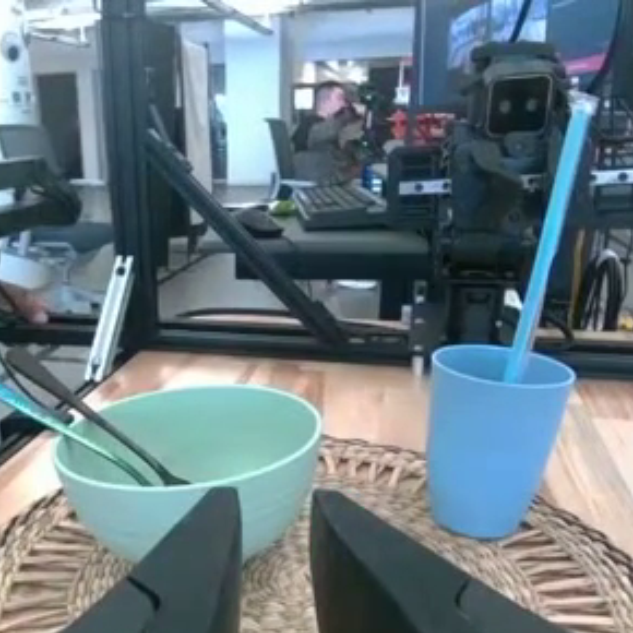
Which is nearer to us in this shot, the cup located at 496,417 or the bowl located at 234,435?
cup

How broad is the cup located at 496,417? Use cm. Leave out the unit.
6.8

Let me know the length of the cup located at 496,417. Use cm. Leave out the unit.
11.9

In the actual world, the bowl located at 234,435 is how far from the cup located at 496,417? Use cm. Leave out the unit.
15.7

